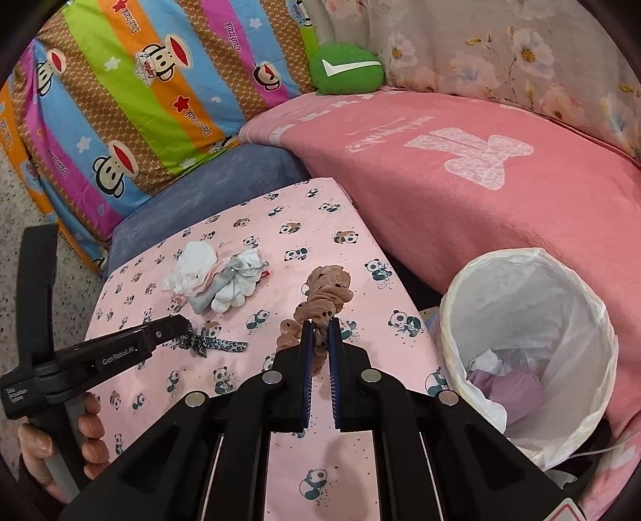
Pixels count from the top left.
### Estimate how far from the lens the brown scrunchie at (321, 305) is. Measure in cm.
13.6 centimetres

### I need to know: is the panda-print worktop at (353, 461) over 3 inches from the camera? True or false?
true

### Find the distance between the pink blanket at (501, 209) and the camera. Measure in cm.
26.6 centimetres

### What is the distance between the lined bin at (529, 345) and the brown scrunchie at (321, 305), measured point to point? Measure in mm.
393 millimetres

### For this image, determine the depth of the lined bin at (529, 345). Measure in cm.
29.1 centimetres

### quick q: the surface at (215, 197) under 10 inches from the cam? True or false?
false

